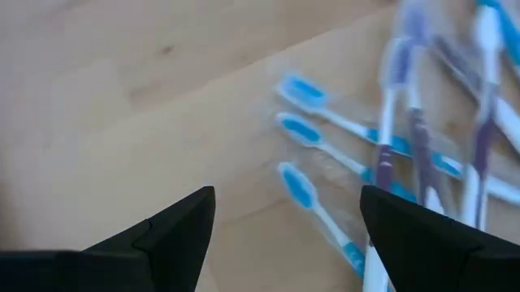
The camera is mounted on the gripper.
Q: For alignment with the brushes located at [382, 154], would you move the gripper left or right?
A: For the brushes located at [382, 154], it's right.
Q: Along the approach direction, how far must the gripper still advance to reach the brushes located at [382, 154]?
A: About 0.054 meters along the axis.
